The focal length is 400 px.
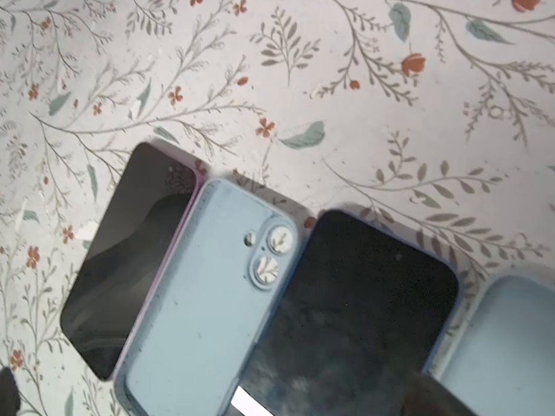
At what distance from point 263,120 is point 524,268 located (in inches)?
5.82

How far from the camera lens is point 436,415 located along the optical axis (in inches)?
3.58

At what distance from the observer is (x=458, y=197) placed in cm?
20.4

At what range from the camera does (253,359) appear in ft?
0.726

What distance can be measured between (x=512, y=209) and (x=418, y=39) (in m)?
0.093

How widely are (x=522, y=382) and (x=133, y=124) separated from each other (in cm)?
27.1

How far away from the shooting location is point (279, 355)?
21.6cm

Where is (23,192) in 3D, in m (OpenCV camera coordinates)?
(-0.241, -0.013, 0.345)

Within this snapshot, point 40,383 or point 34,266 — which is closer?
point 40,383

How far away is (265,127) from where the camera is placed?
0.824 feet

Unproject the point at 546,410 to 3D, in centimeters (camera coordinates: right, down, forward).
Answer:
(10.0, 7.1, 18.0)

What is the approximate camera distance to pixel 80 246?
0.301 metres

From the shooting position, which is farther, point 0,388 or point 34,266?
point 34,266

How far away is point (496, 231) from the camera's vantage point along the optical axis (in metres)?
0.196

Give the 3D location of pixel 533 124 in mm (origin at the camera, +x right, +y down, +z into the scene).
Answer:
(111, -36, 197)

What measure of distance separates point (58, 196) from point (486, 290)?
0.311 metres

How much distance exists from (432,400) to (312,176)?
15.2 cm

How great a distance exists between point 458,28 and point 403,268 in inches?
4.66

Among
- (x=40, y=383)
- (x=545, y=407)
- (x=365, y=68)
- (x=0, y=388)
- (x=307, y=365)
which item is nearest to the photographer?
(x=0, y=388)

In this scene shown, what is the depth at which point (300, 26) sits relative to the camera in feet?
0.831

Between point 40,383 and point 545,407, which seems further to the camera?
point 40,383

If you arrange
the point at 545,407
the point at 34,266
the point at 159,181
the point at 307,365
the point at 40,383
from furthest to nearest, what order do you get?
the point at 34,266, the point at 40,383, the point at 159,181, the point at 307,365, the point at 545,407

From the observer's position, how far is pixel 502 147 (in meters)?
0.200
